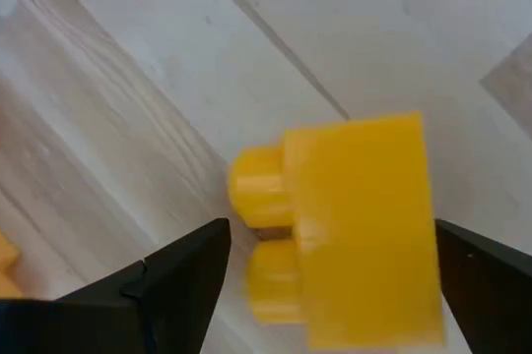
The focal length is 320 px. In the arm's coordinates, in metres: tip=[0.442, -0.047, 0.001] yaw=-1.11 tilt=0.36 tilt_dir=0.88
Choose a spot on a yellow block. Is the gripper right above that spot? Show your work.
Yellow block: pixel (350, 236)
Where the gripper would land: (332, 235)
Gap right in the image ≈ 0.006 m
Gap up in the image ≈ 0.004 m
Image right, in the arm's axes = (cos(yaw), sin(yaw)) = (cos(-1.11), sin(-1.11)) = (0.445, -0.896)
Image up, in the arm's axes = (-sin(yaw), cos(yaw)) = (0.896, 0.445)
Move = gap right × image right + gap up × image up = 0.006 × (0.445, -0.896) + 0.004 × (0.896, 0.445) = (0.006, -0.004) m
Goal = tip + move = (0.442, -0.047) + (0.006, -0.004) = (0.448, -0.051) m
Distance to move = √(0.006² + (-0.004)²) = 0.007 m
Lined up (within 0.02 m)? 0.007 < 0.02, so yes
